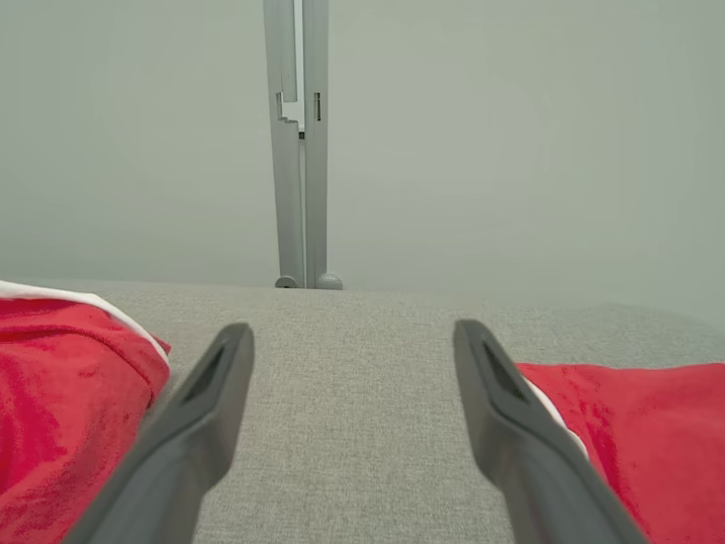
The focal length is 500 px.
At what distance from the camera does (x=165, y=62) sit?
64.2cm

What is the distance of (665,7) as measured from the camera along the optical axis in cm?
60.4

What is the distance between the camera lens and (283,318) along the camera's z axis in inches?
15.84

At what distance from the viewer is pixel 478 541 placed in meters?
0.227

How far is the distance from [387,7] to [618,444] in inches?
21.90

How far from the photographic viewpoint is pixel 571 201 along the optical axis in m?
0.712

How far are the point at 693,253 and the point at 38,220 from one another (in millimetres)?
985

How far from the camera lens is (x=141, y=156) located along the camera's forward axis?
0.696 m

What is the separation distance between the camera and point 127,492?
0.065 metres

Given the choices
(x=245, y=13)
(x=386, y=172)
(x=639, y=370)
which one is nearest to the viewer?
(x=639, y=370)

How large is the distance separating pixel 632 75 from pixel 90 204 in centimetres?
76.6

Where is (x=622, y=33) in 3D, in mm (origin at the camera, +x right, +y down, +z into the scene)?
(311, -286, 618)

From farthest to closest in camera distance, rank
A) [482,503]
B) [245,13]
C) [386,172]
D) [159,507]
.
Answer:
1. [386,172]
2. [245,13]
3. [482,503]
4. [159,507]

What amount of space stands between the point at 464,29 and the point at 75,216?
0.617 meters

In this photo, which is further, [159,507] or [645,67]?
[645,67]

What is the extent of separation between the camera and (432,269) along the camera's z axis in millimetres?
768

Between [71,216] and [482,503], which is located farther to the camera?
[71,216]

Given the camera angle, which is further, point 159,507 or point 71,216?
point 71,216

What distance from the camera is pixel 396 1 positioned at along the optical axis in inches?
24.14

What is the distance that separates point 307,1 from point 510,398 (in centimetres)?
64.5

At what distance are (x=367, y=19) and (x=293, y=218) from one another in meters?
0.280

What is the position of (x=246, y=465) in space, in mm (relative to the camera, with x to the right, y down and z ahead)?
(-62, 103, 255)

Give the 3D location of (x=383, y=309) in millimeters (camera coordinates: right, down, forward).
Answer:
(17, 33, 428)
